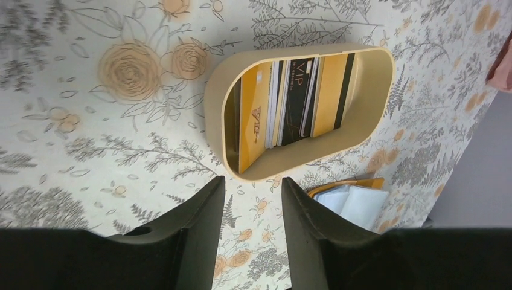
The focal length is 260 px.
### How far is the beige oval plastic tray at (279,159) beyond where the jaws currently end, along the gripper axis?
0.07 metres

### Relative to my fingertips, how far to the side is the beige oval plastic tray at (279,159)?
Right: 0.02 metres

